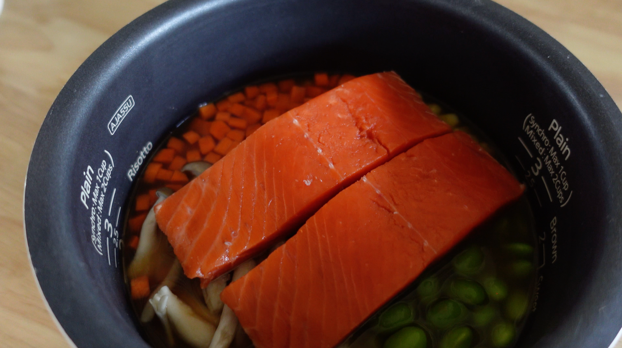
- Could you tell me the width of the edamame bean at <446, 313>, in m?
= 0.010
- Can you estimate how long the edamame bean at <446, 313> is, in m?
= 0.015
- how long is the raw salmon piece at <292, 172>
In m, please.
= 0.115
- please estimate depth for the edamame bean at <446, 313>
In m, please.
= 0.198
